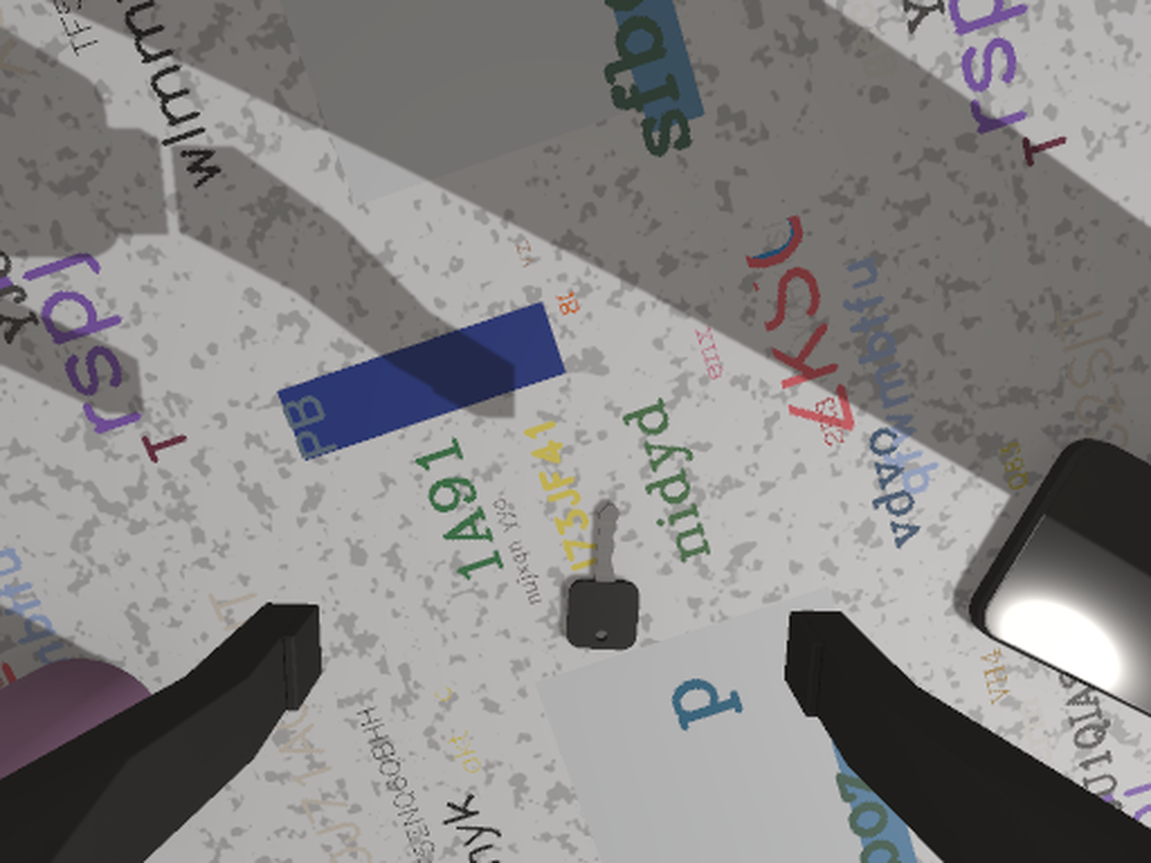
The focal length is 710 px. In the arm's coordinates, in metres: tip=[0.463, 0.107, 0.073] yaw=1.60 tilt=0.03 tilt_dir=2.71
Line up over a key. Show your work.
Key: pixel (603, 598)
Going straight down, the gripper lands at: (553, 527)
Offset right in the image ≈ 0.017 m
Offset up in the image ≈ -0.024 m
Image right, in the arm's axes = (cos(yaw), sin(yaw)) = (cos(1.60), sin(1.60)) = (-0.029, 1.000)
Image up, in the arm's axes = (-sin(yaw), cos(yaw)) = (-1.000, -0.029)
Move = offset right * image right + offset up * image up = 0.017 * (-0.029, 1.000) + (-0.024) * (-1.000, -0.029) = (0.024, 0.018) m
Target = tip + move = (0.463, 0.107) + (0.024, 0.018) = (0.487, 0.125) m
Length of the move = sqrt(0.024^2 + 0.018^2) = 0.030 m
Already lined up (within 0.02 m)? 0.030 >= 0.02, so no
